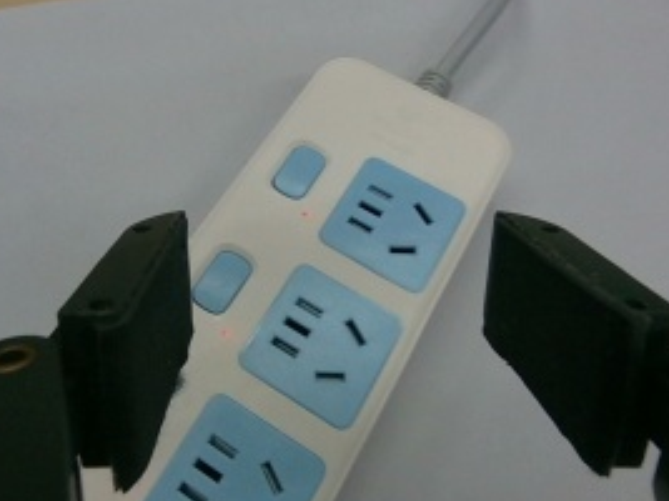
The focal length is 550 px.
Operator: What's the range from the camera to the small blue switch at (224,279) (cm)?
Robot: 15.3 cm
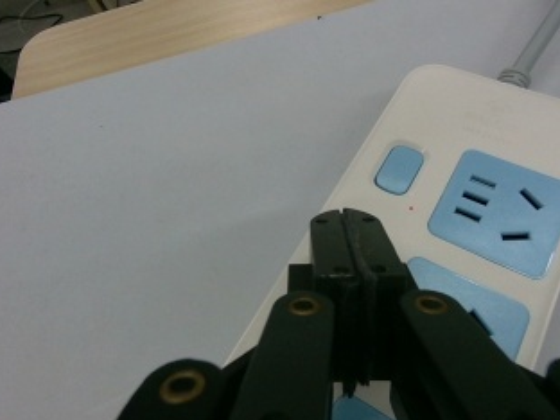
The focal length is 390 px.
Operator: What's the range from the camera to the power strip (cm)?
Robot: 12.1 cm
